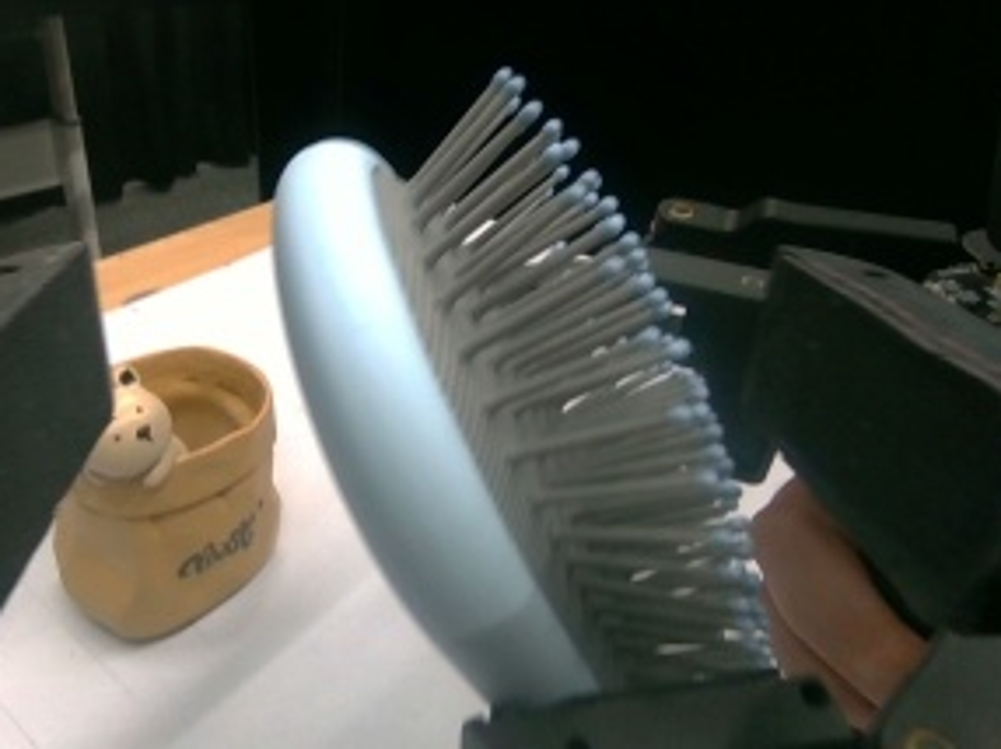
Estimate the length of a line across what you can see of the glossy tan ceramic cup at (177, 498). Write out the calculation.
True size ≈ 10.7 cm
Edge pixels: (121, 639), (233, 359)
Size in pixels = √((233 − 121)² + (639 − 359)²) = 302 px
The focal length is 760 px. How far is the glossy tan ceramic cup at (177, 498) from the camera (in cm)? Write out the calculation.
Distance = focal length × true size ÷ size in pixels = 760 × 10.7 ÷ 302 = 26.9 cm
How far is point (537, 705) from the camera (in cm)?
8.1
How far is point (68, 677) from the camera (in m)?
0.260
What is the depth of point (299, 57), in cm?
149.0
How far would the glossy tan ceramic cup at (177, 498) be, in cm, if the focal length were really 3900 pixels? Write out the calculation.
Distance = focal length × true size ÷ size in pixels = 3900 × 10.7 ÷ 302 = 138.2 cm
